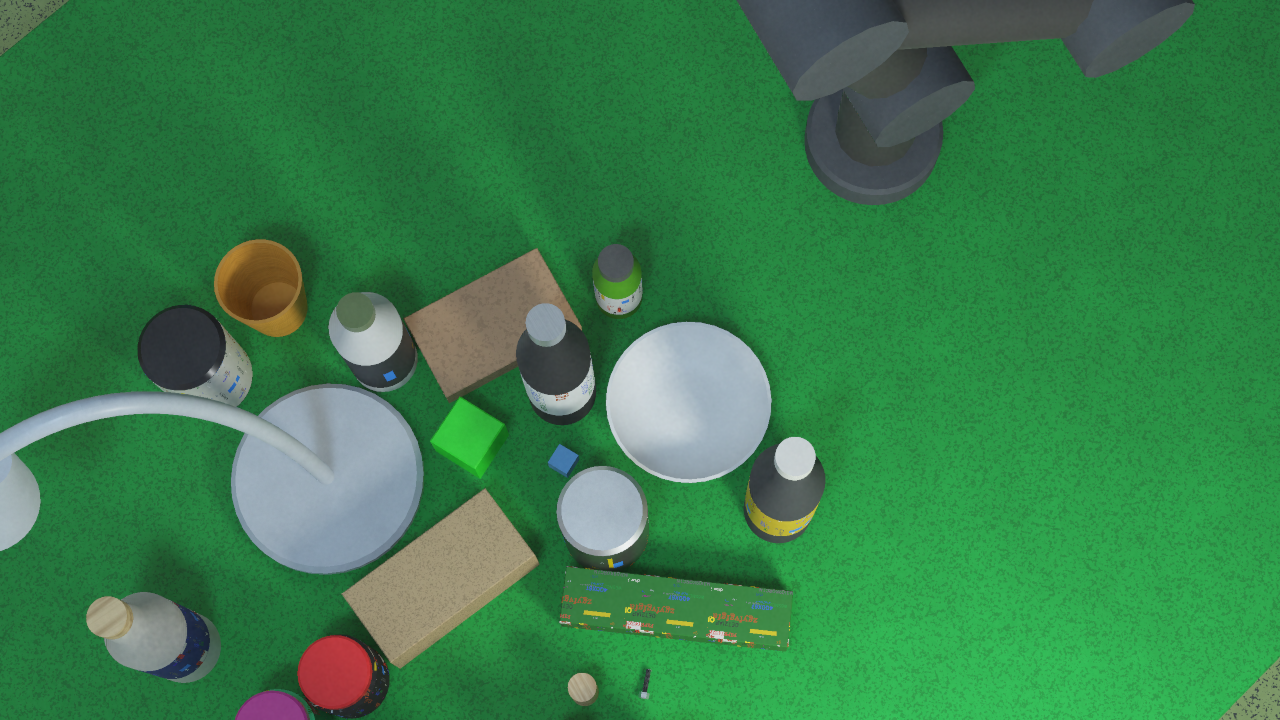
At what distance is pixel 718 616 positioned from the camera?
1546mm

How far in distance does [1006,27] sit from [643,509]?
0.47 meters

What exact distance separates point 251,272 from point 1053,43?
760 millimetres

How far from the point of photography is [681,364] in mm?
1635

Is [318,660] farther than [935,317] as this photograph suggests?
No

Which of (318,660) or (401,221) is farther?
(401,221)

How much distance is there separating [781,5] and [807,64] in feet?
0.15

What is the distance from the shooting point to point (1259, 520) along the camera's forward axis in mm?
1598

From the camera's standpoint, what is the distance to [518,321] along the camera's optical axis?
1628mm

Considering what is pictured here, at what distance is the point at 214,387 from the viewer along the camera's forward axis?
1558mm

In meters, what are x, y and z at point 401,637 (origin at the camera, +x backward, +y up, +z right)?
(-1.527, -0.229, -0.197)

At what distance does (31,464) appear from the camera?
5.339 feet

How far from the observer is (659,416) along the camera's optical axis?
63.97 inches

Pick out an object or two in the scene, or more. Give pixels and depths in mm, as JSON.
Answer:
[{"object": "bottle", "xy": [373, 341], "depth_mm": 1518}, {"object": "cube", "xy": [563, 460], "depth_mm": 1601}]

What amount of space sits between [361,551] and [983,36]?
26.60 inches

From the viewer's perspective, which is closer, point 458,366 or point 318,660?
point 318,660

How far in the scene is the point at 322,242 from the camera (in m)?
1.67

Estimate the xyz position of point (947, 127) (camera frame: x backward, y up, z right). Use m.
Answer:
(-1.692, 0.213, 0.281)
